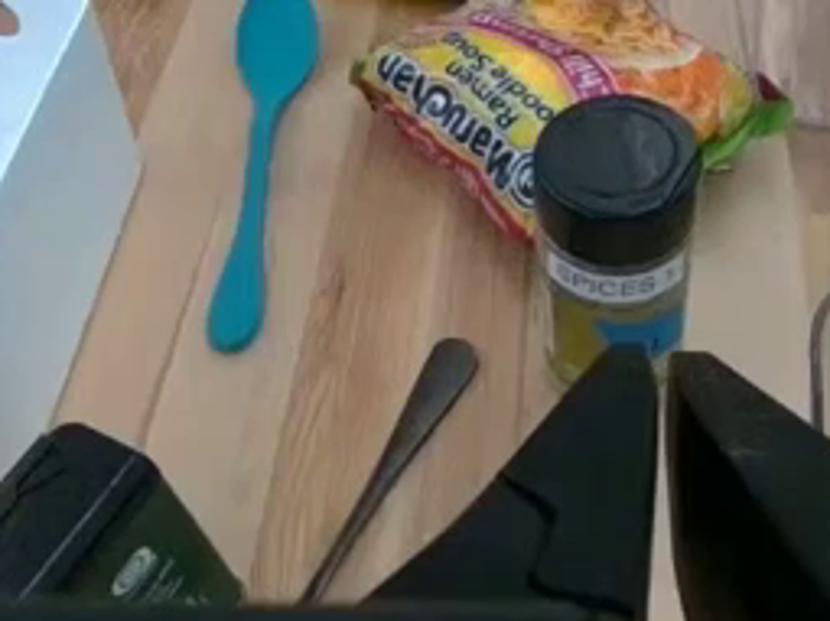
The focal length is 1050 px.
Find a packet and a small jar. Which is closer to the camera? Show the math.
Packet: pixel (551, 43), depth: about 39.7 cm
Small jar: pixel (616, 154), depth: about 27.4 cm
Compare the depths: 27.4 < 39.7
Closer: small jar
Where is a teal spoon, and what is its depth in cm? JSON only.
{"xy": [278, 17], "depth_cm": 45.6}
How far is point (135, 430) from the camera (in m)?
0.344
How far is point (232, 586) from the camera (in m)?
0.301
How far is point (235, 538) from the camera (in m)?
0.320
